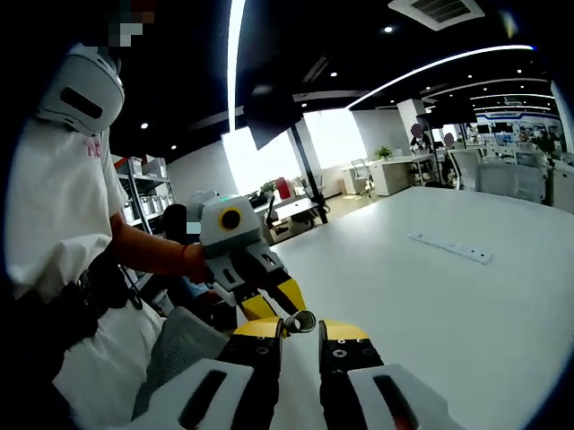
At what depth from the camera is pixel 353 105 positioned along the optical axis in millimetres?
4502

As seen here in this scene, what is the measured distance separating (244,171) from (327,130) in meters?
2.427

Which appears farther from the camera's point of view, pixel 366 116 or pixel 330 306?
pixel 366 116

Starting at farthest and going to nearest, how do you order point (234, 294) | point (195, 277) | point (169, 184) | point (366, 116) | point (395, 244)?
point (366, 116)
point (169, 184)
point (395, 244)
point (195, 277)
point (234, 294)

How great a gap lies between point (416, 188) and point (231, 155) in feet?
13.308

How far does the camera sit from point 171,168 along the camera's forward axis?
3.796 metres

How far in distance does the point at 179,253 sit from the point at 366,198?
428.2 cm

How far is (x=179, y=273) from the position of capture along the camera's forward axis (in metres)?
0.269

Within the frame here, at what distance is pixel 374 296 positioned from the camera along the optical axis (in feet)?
1.216

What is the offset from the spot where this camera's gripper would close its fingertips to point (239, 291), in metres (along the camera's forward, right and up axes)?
(0.048, -0.059, 0.000)

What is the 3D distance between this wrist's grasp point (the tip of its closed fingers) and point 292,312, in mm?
48

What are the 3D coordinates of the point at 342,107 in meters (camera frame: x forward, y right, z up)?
(4.468, 1.334, 3.406)

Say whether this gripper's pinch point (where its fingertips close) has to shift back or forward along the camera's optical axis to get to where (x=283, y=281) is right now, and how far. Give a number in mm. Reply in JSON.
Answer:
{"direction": "forward", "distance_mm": 58}

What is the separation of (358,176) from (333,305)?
4411 millimetres

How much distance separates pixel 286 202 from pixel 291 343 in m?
2.019

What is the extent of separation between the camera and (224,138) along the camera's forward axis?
3946mm

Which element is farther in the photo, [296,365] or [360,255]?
[360,255]

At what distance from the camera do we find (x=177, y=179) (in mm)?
3870

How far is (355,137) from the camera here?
467.8cm

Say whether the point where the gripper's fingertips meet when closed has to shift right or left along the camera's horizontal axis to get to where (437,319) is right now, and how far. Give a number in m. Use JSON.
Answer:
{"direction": "right", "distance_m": 0.249}

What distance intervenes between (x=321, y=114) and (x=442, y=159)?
329.4 cm

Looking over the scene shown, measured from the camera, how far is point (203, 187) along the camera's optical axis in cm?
403.3

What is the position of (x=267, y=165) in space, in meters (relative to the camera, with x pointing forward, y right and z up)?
(4.277, -0.638, 1.492)

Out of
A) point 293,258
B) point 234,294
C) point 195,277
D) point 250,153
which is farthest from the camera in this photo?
point 250,153

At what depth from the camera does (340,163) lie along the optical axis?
474.6 cm

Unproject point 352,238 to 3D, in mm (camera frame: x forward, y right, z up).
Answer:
(679, 211, -38)

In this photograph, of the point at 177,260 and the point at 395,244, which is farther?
the point at 395,244
